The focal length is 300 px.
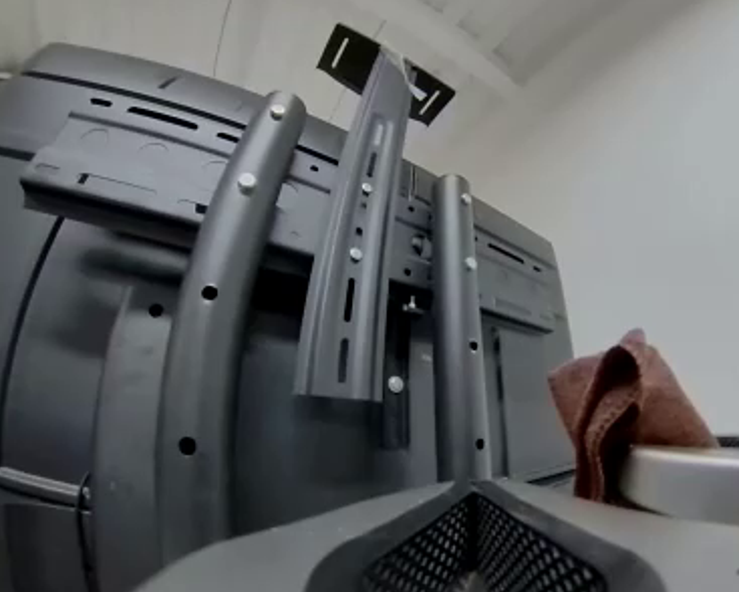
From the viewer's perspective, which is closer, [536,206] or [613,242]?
[613,242]

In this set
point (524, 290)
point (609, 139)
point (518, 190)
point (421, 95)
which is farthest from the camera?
point (518, 190)

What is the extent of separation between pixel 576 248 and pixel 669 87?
72.2 centimetres

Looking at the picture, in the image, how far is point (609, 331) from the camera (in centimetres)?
66.7

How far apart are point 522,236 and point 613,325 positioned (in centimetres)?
38.6

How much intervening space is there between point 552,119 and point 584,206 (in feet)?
1.757

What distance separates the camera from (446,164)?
182.0 centimetres

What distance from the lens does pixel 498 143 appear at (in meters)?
1.393

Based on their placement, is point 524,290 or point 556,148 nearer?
point 524,290

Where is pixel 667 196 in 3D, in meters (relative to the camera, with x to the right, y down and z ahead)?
(0.821, -0.330, 0.595)

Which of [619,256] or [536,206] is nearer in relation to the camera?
[619,256]

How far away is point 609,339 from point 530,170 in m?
0.816

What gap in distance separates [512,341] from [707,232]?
0.660m

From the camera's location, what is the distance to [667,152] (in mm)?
614

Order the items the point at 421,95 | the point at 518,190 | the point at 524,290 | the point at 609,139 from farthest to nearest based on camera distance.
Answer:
the point at 518,190
the point at 609,139
the point at 421,95
the point at 524,290

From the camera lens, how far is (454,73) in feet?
4.604

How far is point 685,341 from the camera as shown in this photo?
18.50 inches

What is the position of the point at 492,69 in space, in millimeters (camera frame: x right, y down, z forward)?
(544, -1181, 1300)

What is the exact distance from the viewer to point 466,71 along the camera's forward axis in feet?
4.413

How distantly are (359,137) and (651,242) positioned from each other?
2.718ft

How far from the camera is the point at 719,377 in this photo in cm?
37.2

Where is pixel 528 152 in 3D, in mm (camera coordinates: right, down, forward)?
(662, -664, 1172)

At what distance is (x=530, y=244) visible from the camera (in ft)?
2.106
